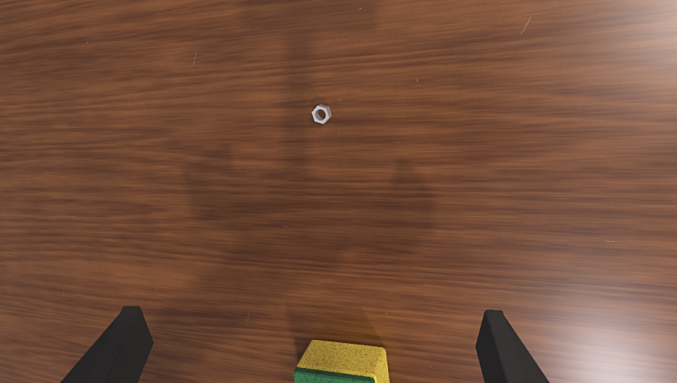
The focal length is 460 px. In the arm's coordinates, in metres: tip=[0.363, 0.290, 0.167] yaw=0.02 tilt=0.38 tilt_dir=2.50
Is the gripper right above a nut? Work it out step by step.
Nut: at (318, 117)
Where the gripper would land: (410, 165)
Error right in the image ≈ -0.057 m
Error up in the image ≈ 0.024 m
Image right, in the arm's axes = (cos(yaw), sin(yaw)) = (cos(0.02), sin(0.02)) = (1.000, 0.020)
Image up, in the arm's axes = (-sin(yaw), cos(yaw)) = (-0.020, 1.000)
Move = error right * image right + error up * image up = -0.057 * (1.000, 0.020) + 0.024 * (-0.020, 1.000) = (-0.057, 0.023) m
New position = tip + move = (0.363, 0.290) + (-0.057, 0.023) = (0.306, 0.313) m
Distance to move = sqrt((-0.057)^2 + 0.023^2) = 0.061 m
Lined up (within 0.02 m)? 0.061 >= 0.02, so no
